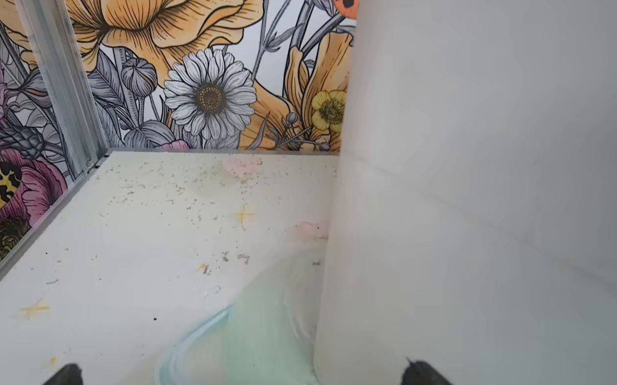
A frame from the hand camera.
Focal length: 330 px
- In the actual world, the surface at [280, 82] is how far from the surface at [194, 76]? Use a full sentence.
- The real-world distance between the surface at [280, 82] and the surface at [194, 76] is approximately 4.4 in.
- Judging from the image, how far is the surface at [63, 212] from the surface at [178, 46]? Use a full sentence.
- The surface at [63, 212] and the surface at [178, 46] are 9.0 in apart.
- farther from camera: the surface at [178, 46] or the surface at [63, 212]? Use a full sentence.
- Between the surface at [178, 46] and the surface at [63, 212], the object deeper in the scene is the surface at [178, 46].
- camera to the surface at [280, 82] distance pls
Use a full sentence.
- The photo places the surface at [280, 82] at a depth of 16.6 in.
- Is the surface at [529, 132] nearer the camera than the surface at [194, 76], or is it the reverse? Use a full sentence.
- Looking at the surface at [529, 132] and the surface at [194, 76], what sits nearer the lens is the surface at [529, 132].
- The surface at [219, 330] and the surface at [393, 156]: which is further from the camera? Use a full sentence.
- Measured from the camera, the farther of the surface at [219, 330] and the surface at [393, 156] is the surface at [219, 330].
